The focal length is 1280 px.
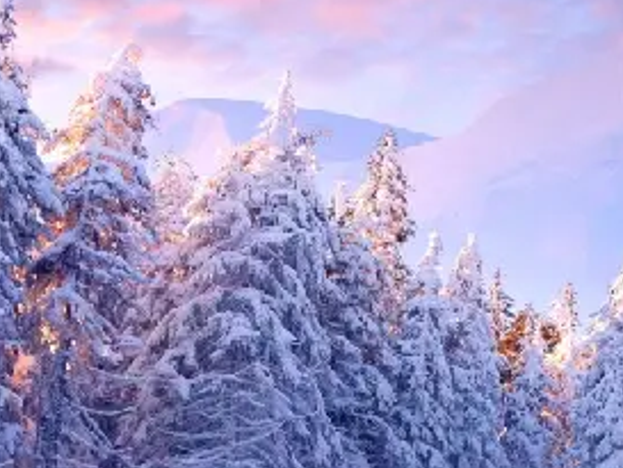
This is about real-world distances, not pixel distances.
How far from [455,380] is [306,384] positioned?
15184 millimetres

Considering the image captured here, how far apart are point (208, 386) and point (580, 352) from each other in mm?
39871

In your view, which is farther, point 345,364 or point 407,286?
point 407,286

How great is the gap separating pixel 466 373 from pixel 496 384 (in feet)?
8.92

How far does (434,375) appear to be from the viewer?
41045mm

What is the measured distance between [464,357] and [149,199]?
66.8 ft

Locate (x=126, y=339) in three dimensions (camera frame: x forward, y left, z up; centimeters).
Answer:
(2819, 404, -231)

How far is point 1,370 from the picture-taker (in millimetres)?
25728

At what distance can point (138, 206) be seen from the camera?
90.6 ft

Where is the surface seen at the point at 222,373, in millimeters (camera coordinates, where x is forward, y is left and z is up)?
(27980, 1931, -3042)

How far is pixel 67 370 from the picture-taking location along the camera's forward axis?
1047 inches

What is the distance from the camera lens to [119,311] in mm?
29950

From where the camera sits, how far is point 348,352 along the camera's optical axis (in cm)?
3509

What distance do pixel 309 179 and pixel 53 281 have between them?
7.30m

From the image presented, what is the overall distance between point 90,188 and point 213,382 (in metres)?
4.97

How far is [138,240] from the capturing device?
28.1m

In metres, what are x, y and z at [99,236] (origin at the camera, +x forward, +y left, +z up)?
(27.61, 4.53, -0.06)

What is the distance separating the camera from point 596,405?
47.8 meters

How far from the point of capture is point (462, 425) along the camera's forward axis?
43.2m
